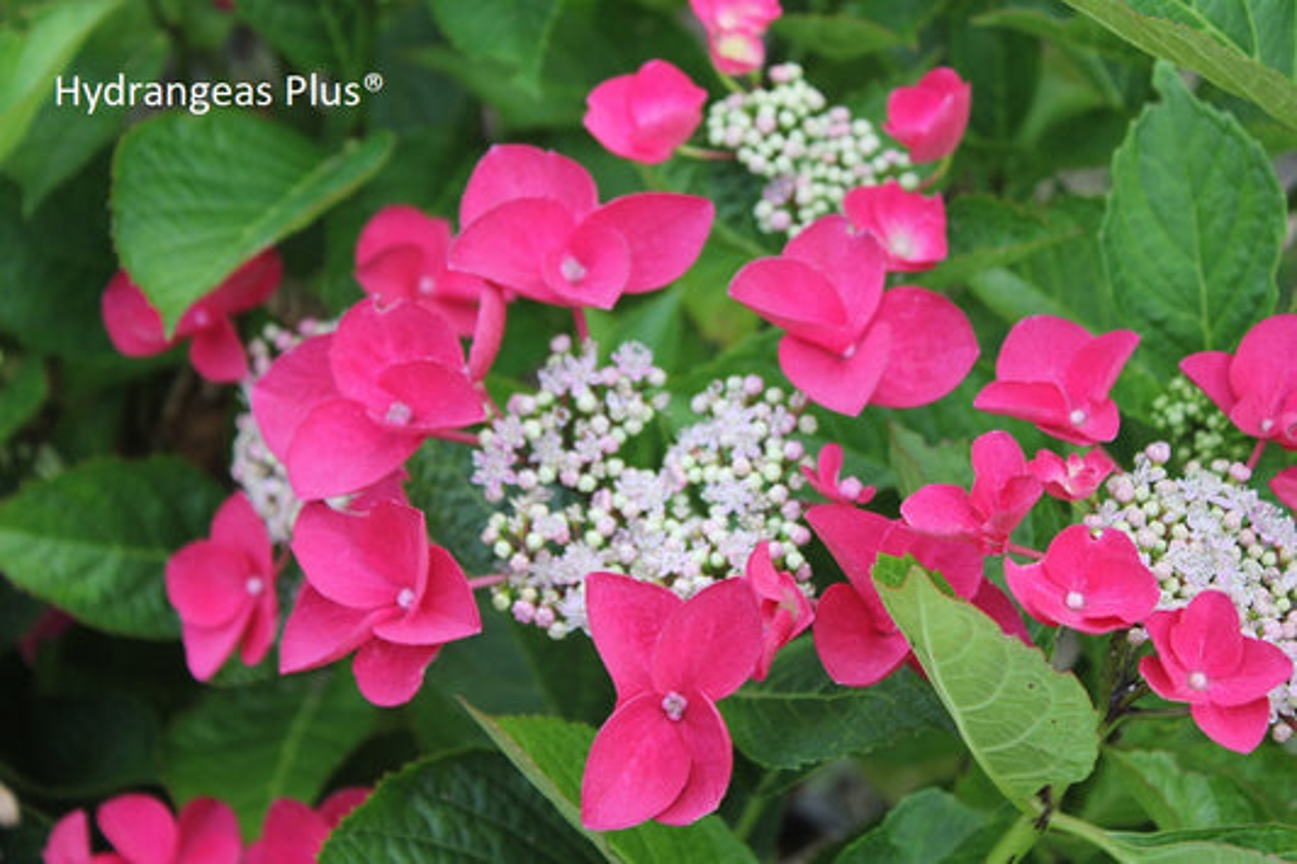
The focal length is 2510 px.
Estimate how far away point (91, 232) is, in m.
0.71
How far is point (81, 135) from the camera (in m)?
0.69
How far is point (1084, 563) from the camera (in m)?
0.46
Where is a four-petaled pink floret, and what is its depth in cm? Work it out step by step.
Position in the image: (665, 697)
Opposite edges: (643, 821), (682, 602)
Size in pixels = √((682 - 643)² + (821 - 602)²) = 222 px
Actual size ≈ 4.2 cm
Depth = focal length · actual size / size in pixels = 2510 · 4.2 / 222 = 47.5 cm
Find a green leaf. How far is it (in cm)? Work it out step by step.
Position in the image: (1191, 227)
Opposite edges: (1169, 66), (1193, 351)
Size in pixels = √((1193 - 1169)² + (351 - 66)²) = 286 px
Actual size ≈ 6.4 cm
Depth = focal length · actual size / size in pixels = 2510 · 6.4 / 286 = 56.2 cm
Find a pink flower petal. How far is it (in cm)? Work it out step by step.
Position in the image: (633, 765)
Opposite edges: (604, 828), (660, 697)
Size in pixels = √((660 - 604)² + (828 - 697)²) = 142 px
Actual size ≈ 2.7 cm
Depth = focal length · actual size / size in pixels = 2510 · 2.7 / 142 = 47.7 cm
